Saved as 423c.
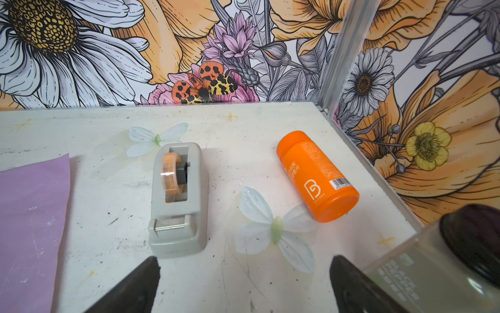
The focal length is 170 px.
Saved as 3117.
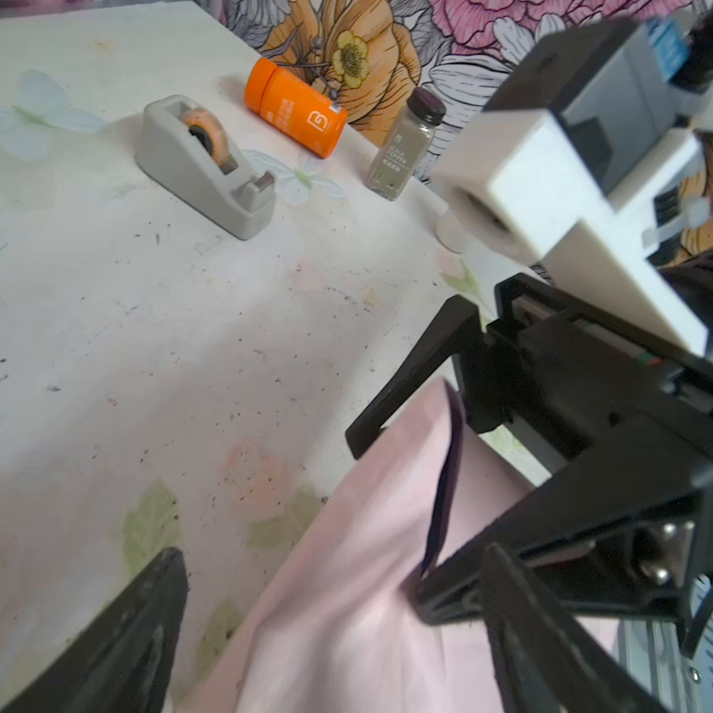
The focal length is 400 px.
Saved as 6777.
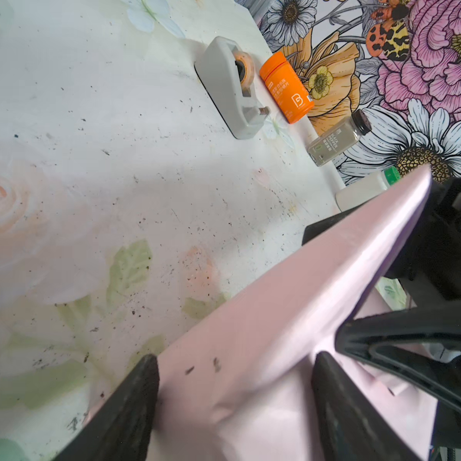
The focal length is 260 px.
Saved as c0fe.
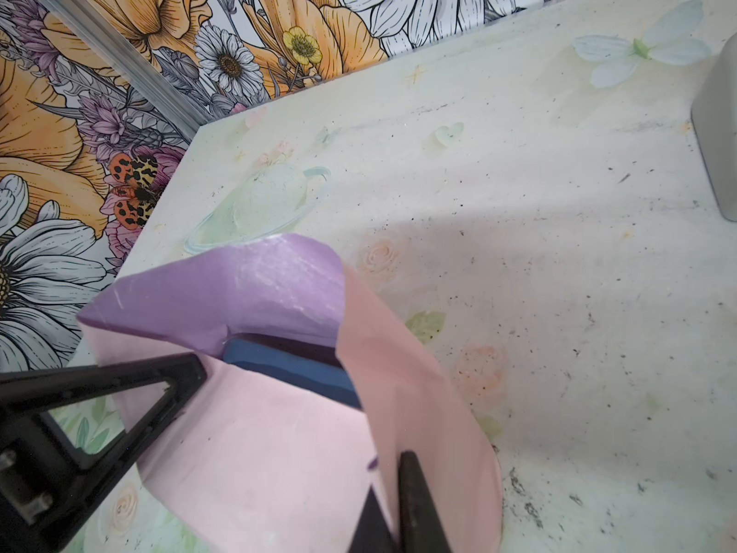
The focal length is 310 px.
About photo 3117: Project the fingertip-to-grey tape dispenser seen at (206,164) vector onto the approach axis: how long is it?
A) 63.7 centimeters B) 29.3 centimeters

B

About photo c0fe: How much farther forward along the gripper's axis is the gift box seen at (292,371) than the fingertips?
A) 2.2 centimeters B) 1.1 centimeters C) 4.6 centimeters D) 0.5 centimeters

C

